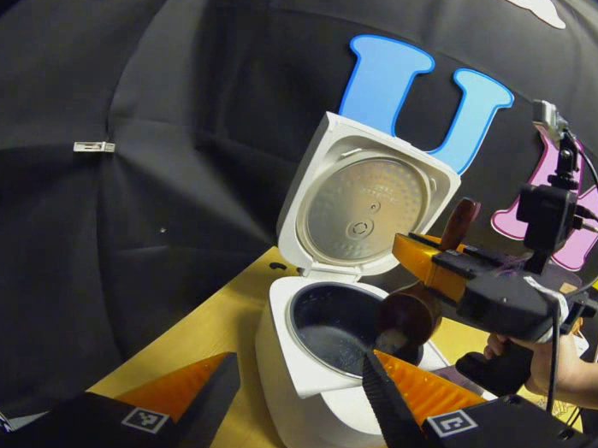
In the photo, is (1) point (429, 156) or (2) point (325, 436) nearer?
(2) point (325, 436)

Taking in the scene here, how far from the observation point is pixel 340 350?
15.66 inches

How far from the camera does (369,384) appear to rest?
118mm

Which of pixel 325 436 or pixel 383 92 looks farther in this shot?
pixel 383 92

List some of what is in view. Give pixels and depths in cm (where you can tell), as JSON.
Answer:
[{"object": "wooden spoon", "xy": [411, 310]}, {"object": "rice cooker", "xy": [314, 382], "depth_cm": 21.9}]

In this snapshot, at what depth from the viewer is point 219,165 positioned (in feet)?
2.041

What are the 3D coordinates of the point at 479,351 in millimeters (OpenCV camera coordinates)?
(497, 393, 556)

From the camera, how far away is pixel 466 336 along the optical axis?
0.617 meters

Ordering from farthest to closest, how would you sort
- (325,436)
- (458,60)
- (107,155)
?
(107,155) > (458,60) > (325,436)

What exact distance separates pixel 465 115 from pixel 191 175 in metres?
0.618

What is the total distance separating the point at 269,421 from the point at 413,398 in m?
0.283

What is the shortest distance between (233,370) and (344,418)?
0.343 ft

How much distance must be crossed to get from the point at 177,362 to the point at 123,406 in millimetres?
315

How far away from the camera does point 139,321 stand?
2.120 feet

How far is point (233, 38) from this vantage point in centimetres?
46.1

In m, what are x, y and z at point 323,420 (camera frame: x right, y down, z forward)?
(0.019, 0.178, 0.166)

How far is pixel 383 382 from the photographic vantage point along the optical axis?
100mm

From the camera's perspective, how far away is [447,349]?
54.6 centimetres
